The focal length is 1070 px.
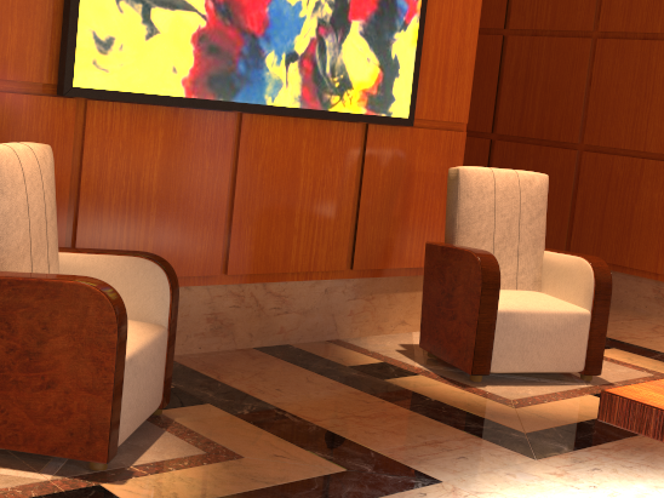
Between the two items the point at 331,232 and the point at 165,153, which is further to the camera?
the point at 331,232

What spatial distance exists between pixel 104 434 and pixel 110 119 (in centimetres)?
158

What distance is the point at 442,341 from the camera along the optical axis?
5.18 m

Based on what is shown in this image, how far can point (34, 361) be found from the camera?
331 cm

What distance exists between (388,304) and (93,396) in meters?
2.69

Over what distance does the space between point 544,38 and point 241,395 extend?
14.9ft

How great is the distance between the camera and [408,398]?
4.61 metres

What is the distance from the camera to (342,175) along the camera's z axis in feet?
17.5

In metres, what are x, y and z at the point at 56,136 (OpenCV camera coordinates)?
(-1.10, -0.45, 4.27)

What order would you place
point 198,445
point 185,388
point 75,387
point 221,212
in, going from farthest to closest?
point 221,212 → point 185,388 → point 198,445 → point 75,387

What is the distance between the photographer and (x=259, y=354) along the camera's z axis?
509 cm

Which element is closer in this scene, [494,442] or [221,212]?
[494,442]

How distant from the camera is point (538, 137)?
7.94m

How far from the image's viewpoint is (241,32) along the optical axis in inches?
185

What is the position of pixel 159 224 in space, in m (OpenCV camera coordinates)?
(-0.75, -0.11, 4.67)

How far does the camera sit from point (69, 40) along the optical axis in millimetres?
4154

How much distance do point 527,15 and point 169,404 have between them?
195 inches

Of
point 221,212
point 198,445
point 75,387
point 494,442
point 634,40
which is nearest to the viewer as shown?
point 75,387

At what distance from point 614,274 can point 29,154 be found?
4.95 meters

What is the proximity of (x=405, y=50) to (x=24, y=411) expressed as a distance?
288 centimetres

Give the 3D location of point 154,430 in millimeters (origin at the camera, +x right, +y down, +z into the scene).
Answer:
(-629, 642, 3824)

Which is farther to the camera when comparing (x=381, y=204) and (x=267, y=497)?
(x=381, y=204)

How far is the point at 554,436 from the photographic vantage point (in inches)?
168
